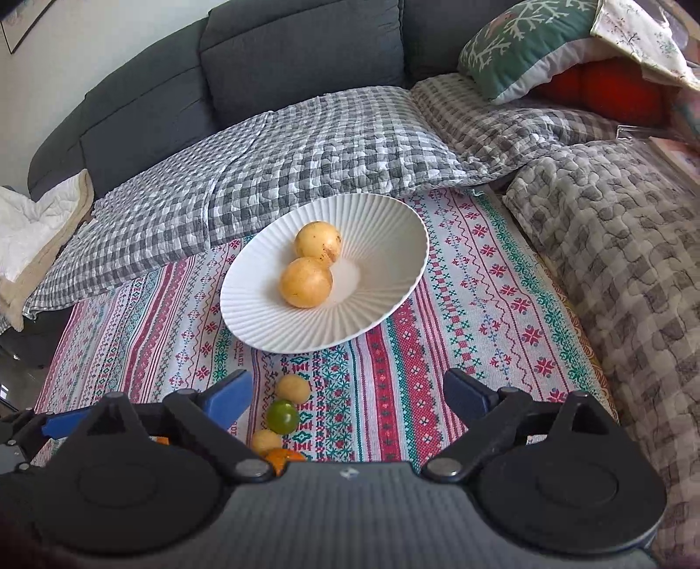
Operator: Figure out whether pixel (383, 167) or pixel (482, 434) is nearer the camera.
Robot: Pixel (482, 434) is in front.
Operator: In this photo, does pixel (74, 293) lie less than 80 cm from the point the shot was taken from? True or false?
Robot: True
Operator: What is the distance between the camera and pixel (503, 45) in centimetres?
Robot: It's 32.5 cm away.
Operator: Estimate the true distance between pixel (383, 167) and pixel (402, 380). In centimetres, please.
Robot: I'd say 26.6 cm.
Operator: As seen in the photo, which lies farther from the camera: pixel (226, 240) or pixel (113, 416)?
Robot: My answer is pixel (226, 240).
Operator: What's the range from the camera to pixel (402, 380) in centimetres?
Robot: That's 24.6 cm.
